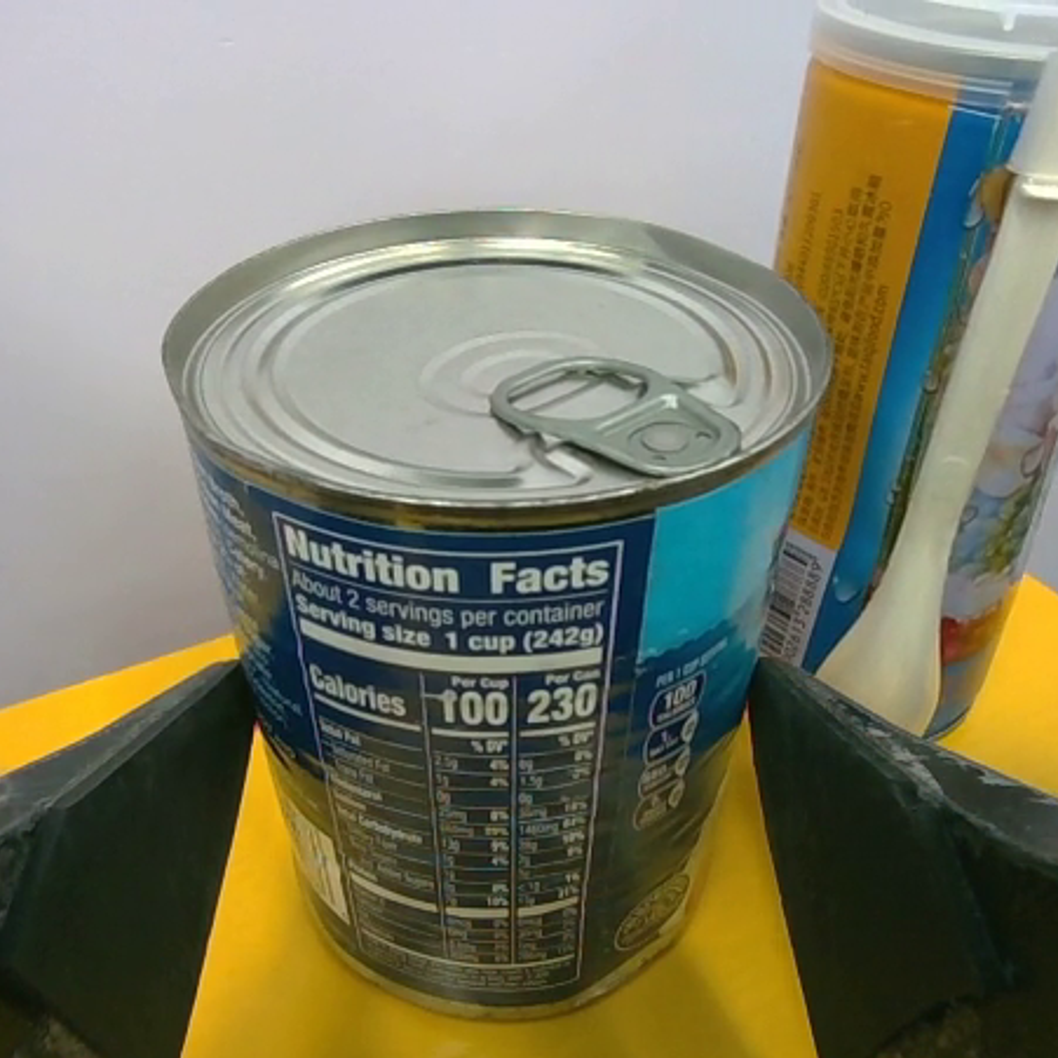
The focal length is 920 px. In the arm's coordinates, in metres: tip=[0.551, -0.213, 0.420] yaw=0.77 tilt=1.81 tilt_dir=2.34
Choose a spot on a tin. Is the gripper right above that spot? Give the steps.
Tin: at (498, 611)
Spot straight below the gripper: (497, 679)
Error right in the picture ≈ 0.000 m
Error up in the picture ≈ -0.035 m, after correcting for the viewing angle (in raw pixels, the point is above the landing spot)
Picture right, in the arm's axes = (cos(yaw), sin(yaw)) = (cos(0.77), sin(0.77)) = (0.718, 0.696)
Picture up, in the arm's axes = (-sin(yaw), cos(yaw)) = (-0.696, 0.718)
Move = error right * picture right + error up * picture up = 0.000 * (0.718, 0.696) + (-0.035) * (-0.696, 0.718) = (0.024, -0.025) m
Target = tip + move = (0.551, -0.213) + (0.024, -0.025) = (0.575, -0.238) m
Length of the move = sqrt(0.024^2 + (-0.025)^2) = 0.035 m
Lined up (within 0.02 m)? 0.035 >= 0.02, so no
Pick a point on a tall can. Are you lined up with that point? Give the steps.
Tall can: at (862, 282)
Spot straight below the gripper: (497, 679)
Error right in the picture ≈ 0.058 m
Error up in the picture ≈ 0.036 m
Picture right, in the arm's axes = (cos(yaw), sin(yaw)) = (cos(0.77), sin(0.77)) = (0.718, 0.696)
Picture up, in the arm's axes = (-sin(yaw), cos(yaw)) = (-0.696, 0.718)
Move = error right * picture right + error up * picture up = 0.058 * (0.718, 0.696) + 0.036 * (-0.696, 0.718) = (0.017, 0.066) m
Target = tip + move = (0.551, -0.213) + (0.017, 0.066) = (0.568, -0.147) m
Length of the move = sqrt(0.017^2 + 0.066^2) = 0.068 m
Lined up (within 0.02 m)? 0.068 >= 0.02, so no
